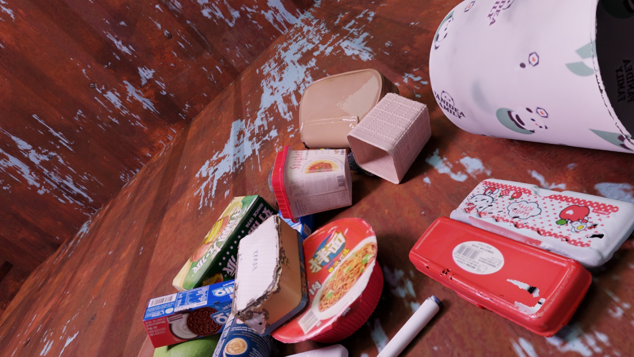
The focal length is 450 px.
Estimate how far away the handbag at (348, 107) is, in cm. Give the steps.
Opposite edges: (303, 93), (399, 93)
True size ≈ 18.1 cm
Apparent size = 399 - 303 = 96 px
Distance from the camera = focal length × true size / apparent size = 450 × 18.1 / 96 = 84.8 cm
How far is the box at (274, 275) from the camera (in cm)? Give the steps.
Opposite edges: (277, 215), (264, 336)
True size ≈ 17.0 cm
Apparent size = √((277 - 264)² + (336 - 215)²) = 122 px
Distance from the camera = focal length × true size / apparent size = 450 × 17.0 / 122 = 62.7 cm
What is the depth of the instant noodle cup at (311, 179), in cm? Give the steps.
Opposite edges: (270, 182), (352, 182)
True size ≈ 14.3 cm
Apparent size = 352 - 270 = 82 px
Distance from the camera = focal length × true size / apparent size = 450 × 14.3 / 82 = 78.5 cm
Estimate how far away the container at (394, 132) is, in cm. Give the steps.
Opposite edges: (416, 101), (368, 171)
True size ≈ 13.8 cm
Apparent size = √((416 - 368)² + (171 - 101)²) = 85 px
Distance from the camera = focal length × true size / apparent size = 450 × 13.8 / 85 = 73.1 cm
